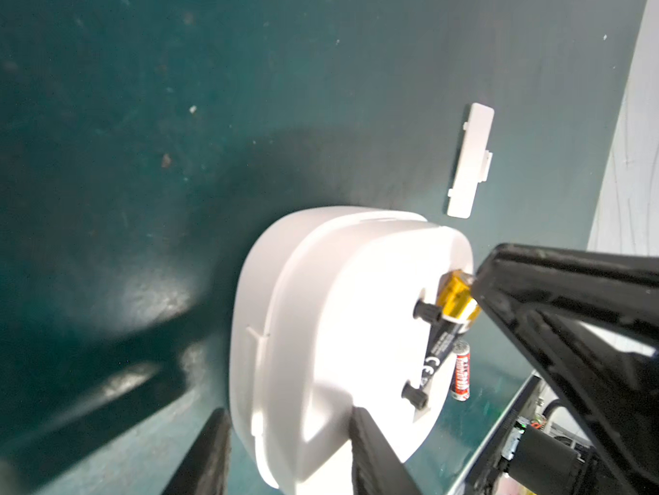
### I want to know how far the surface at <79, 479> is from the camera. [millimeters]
77 millimeters

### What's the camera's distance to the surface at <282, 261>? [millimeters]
90 millimeters

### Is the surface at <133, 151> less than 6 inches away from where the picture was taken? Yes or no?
yes

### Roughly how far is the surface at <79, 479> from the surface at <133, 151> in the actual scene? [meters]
0.080 meters

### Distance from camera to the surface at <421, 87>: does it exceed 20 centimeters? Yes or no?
no

